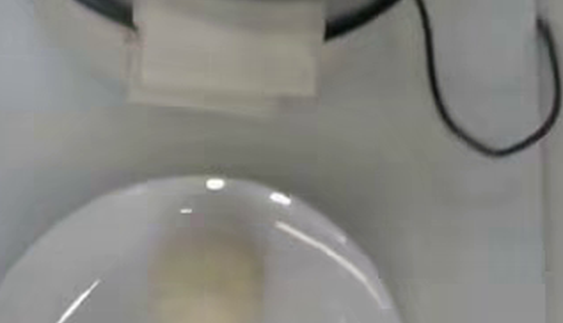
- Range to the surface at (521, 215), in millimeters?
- The camera is 506 mm from the surface at (521, 215).
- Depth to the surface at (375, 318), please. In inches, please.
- It's 17.4 in away.
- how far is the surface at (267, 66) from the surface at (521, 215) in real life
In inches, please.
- About 13.1 in.
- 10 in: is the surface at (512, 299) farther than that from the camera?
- yes
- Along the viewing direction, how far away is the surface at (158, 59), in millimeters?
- 263 mm.
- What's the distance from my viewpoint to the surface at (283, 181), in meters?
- About 0.467 m from the camera.
